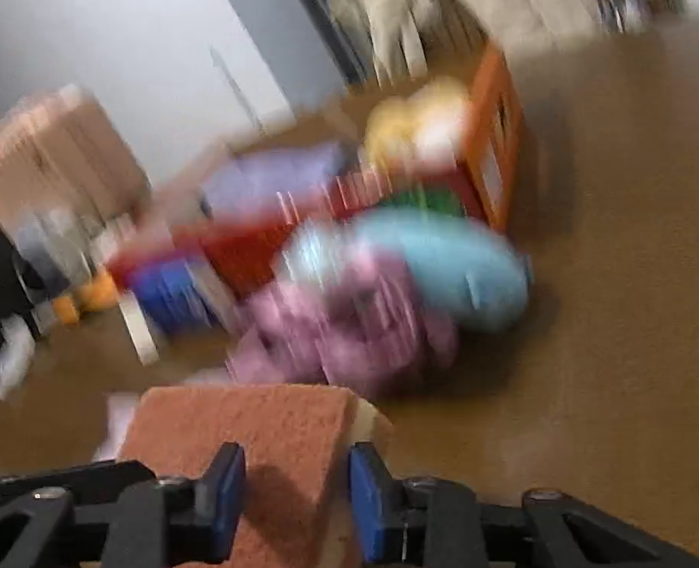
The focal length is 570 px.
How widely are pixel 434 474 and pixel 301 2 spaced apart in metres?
3.698

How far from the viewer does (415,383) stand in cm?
27.3

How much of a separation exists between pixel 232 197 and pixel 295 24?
10.155ft

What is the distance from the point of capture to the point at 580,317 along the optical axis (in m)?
0.255

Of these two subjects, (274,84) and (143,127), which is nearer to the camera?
(274,84)

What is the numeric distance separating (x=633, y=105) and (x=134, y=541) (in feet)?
1.523

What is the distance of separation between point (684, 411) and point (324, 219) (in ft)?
0.755

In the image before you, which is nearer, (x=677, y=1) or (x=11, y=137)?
(x=11, y=137)

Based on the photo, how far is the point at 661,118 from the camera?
0.368 metres

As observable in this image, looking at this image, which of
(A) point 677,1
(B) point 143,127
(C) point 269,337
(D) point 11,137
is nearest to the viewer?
(C) point 269,337

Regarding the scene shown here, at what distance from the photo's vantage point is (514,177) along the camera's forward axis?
394mm

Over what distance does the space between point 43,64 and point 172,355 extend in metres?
3.658

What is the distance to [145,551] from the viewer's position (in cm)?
6.7

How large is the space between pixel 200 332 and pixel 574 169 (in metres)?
0.300

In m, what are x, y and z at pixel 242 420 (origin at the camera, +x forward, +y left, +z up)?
(0.153, 0.030, -0.038)

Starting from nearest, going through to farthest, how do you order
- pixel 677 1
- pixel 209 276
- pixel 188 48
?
pixel 209 276 → pixel 677 1 → pixel 188 48

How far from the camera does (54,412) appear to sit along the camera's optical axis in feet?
1.443

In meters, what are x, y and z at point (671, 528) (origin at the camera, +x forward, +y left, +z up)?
(0.154, -0.110, -0.078)

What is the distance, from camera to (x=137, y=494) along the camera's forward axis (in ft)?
0.283

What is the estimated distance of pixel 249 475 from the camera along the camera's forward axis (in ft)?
0.460

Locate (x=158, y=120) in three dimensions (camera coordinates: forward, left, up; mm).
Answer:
(3233, 1151, 1022)

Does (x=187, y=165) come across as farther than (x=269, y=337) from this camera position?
Yes

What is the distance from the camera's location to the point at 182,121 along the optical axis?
125.82 inches
